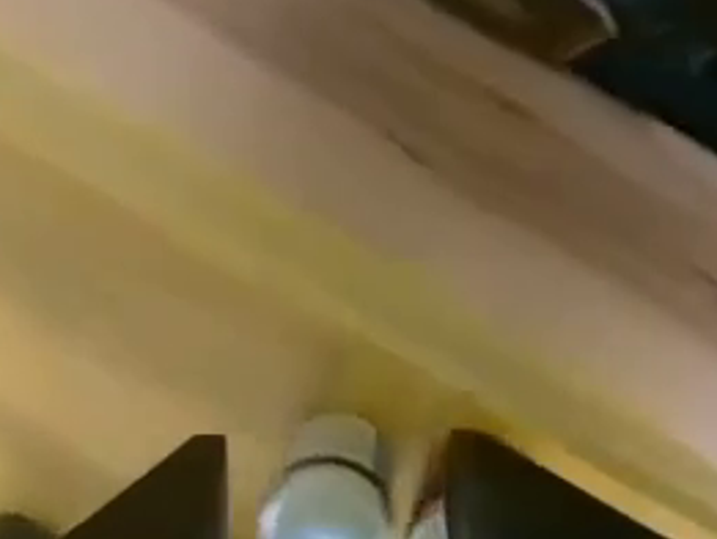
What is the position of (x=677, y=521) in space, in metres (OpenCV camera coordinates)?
(0.052, 0.042, 0.150)

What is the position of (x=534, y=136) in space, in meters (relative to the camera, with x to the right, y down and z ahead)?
(0.026, -0.020, 0.139)

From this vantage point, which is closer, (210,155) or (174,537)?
(174,537)

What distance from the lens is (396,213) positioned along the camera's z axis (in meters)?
0.143

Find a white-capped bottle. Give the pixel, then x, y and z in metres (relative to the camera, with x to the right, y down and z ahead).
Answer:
[322,537], at (-0.005, 0.034, 0.113)

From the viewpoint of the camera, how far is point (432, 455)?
150 millimetres

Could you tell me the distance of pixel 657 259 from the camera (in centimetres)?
14.2

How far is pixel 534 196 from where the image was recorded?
14.1 cm

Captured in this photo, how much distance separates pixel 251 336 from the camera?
148 millimetres

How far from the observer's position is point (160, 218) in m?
0.145

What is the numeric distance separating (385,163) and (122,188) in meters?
0.043

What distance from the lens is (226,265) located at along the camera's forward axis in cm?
14.6

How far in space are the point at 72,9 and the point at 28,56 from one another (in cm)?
1.1

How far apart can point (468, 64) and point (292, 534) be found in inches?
2.90

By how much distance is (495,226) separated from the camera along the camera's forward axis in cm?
14.2

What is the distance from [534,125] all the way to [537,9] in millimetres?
42

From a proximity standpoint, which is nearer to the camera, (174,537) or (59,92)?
(174,537)
